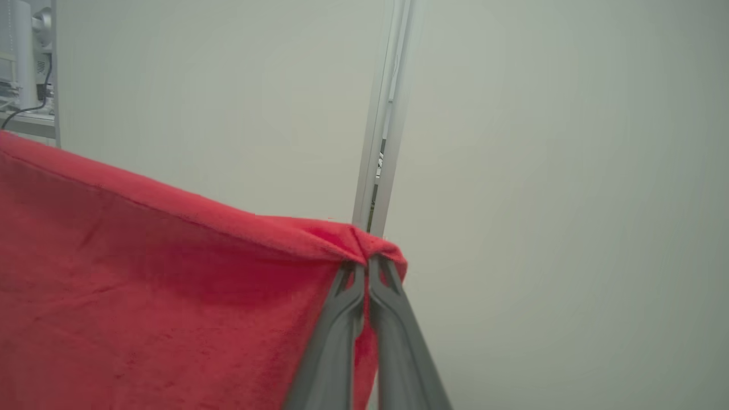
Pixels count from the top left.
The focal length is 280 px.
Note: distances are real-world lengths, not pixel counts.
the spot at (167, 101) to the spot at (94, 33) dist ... 0.227 m.
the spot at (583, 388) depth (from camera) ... 0.522 m.
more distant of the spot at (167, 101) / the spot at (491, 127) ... The spot at (167, 101).
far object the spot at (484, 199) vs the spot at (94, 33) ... The spot at (94, 33).
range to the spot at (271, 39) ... 0.636 m.
